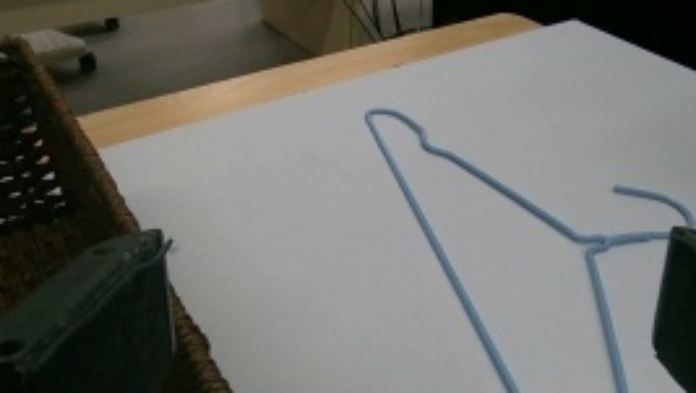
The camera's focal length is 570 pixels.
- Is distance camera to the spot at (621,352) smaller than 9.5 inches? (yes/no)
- No.
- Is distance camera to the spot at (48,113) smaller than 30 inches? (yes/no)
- Yes.
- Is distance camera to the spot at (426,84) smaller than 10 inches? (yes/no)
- No.
